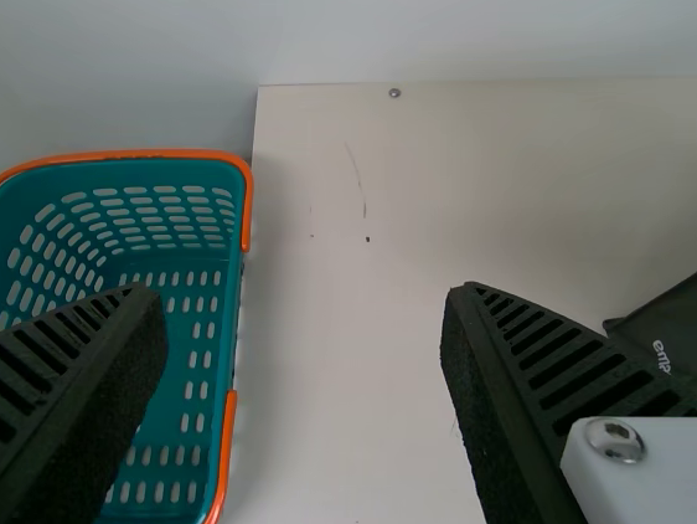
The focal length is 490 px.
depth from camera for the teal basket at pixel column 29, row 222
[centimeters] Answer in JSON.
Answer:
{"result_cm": 50.3}
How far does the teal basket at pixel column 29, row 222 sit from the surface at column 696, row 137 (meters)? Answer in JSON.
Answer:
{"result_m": 0.751}
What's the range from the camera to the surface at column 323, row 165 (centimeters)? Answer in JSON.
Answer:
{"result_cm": 54.6}
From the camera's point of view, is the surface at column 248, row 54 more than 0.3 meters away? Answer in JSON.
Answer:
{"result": true}
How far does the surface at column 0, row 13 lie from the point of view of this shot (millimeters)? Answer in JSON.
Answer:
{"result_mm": 499}
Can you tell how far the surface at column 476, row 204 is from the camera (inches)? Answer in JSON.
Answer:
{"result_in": 20.5}
